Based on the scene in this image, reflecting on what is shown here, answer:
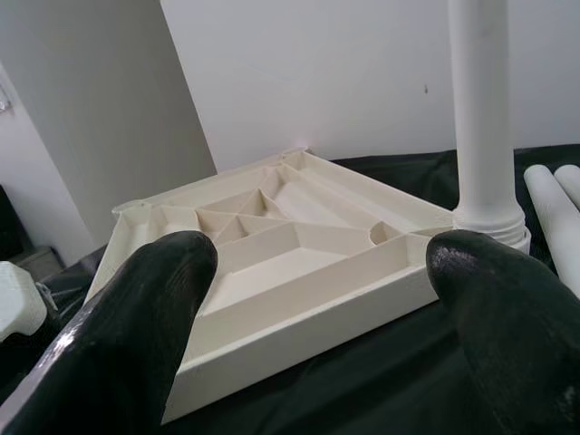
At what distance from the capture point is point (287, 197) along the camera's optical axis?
0.515 m

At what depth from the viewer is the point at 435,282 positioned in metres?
0.097

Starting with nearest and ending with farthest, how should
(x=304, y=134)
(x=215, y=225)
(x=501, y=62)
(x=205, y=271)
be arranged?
(x=205, y=271) < (x=501, y=62) < (x=215, y=225) < (x=304, y=134)

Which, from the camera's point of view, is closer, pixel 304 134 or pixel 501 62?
pixel 501 62

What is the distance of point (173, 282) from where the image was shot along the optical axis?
2.92 inches

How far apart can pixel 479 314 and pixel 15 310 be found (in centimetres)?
18.1

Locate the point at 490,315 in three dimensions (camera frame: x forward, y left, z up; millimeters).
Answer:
(74, -40, -21)

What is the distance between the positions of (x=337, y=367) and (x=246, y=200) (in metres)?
0.303

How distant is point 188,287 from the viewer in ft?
0.267

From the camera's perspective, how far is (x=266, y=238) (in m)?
0.360

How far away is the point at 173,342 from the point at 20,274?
15.2cm

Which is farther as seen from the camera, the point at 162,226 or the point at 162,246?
the point at 162,226

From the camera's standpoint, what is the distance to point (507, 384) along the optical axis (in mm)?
70

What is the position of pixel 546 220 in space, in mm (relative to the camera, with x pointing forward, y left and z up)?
(280, -195, -6)

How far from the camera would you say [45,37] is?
879 mm

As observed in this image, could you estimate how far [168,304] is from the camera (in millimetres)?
71

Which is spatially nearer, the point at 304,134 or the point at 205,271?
the point at 205,271

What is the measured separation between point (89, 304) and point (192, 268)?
2.4 cm

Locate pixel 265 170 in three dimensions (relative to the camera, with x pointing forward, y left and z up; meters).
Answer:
(0.598, 0.040, 0.068)

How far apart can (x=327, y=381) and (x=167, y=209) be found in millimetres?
360

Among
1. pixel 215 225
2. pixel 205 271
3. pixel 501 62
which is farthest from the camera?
pixel 215 225

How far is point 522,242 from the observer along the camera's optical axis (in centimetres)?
26.0

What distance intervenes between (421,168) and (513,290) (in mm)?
410
